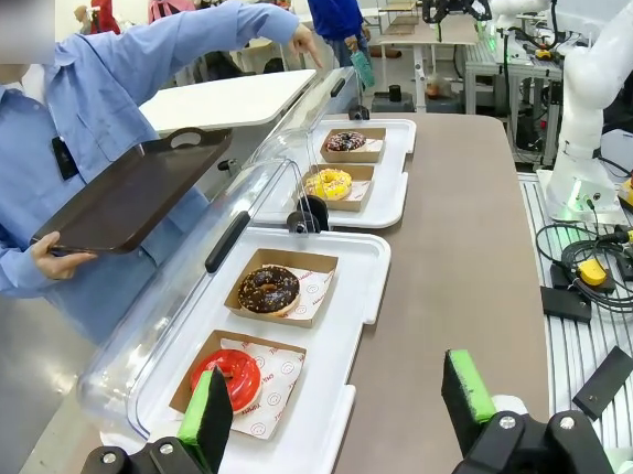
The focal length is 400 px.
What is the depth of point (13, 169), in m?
0.501
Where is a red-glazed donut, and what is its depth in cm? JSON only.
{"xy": [239, 367], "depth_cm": 48.7}
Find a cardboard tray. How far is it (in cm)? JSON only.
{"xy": [315, 262], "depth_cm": 63.3}
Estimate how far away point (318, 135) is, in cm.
102.1
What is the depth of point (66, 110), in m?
0.556
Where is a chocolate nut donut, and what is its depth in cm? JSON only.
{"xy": [269, 290], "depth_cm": 58.9}
